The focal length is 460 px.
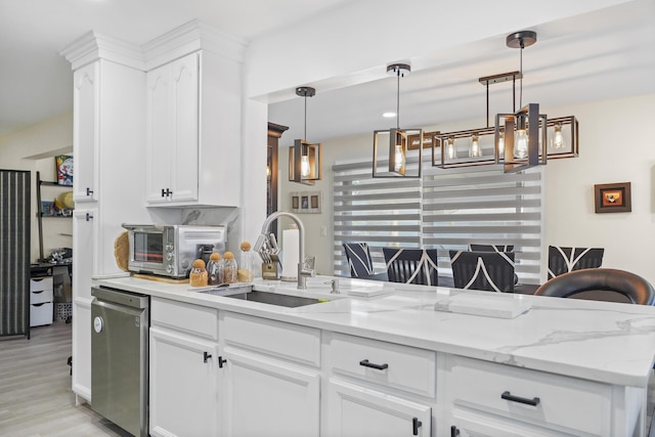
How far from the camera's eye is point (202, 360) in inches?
84.7

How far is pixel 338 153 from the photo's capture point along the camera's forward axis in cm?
630

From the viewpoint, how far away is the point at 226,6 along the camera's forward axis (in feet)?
8.23

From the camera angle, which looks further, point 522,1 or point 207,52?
point 207,52

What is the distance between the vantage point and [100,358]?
2.73 meters

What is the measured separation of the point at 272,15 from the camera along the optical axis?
2.59 meters

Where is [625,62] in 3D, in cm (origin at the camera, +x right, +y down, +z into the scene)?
(216, -113, 332)

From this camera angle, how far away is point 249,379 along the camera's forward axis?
1.93 meters

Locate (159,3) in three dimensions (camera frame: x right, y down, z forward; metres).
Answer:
(-0.92, -1.17, 2.49)

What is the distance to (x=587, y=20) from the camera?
183 centimetres

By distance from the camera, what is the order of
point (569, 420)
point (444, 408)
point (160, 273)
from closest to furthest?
point (569, 420) → point (444, 408) → point (160, 273)

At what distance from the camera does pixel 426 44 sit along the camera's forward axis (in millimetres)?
2154

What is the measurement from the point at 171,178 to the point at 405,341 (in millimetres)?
2096

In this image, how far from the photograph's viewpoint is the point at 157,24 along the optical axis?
2.76 m

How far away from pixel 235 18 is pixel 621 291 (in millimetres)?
2448

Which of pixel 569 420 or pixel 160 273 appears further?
pixel 160 273

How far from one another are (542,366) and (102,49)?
3042 mm

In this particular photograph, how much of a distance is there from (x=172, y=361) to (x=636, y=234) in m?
4.08

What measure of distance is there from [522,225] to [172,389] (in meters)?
3.88

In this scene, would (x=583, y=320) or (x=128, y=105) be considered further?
(x=128, y=105)

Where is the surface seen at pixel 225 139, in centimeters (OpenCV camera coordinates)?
(-65, -51, 294)

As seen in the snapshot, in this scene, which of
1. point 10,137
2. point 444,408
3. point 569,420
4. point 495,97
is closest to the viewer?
point 569,420

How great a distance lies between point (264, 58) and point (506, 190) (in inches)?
126
